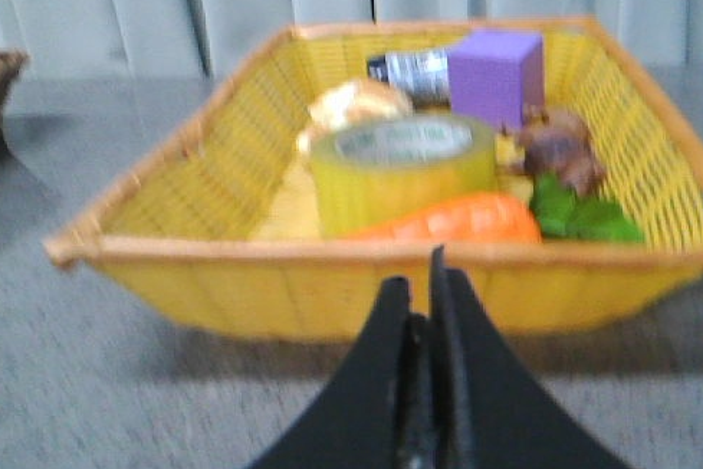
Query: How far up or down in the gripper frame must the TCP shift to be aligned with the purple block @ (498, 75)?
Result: It's 75 millimetres down in the gripper's frame.
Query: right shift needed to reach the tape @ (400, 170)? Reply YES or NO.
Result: NO
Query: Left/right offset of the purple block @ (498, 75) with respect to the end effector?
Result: Close to 59 millimetres right.
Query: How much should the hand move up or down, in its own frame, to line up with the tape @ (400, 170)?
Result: Go 76 millimetres down.
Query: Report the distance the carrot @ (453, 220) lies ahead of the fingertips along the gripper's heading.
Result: Approximately 213 millimetres.
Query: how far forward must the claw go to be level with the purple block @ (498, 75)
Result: 420 millimetres along the approach axis.
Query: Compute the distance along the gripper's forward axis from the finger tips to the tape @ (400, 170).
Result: Estimated 241 millimetres.
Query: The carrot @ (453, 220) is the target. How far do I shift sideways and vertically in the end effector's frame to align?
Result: It's 16 millimetres right and 91 millimetres down.
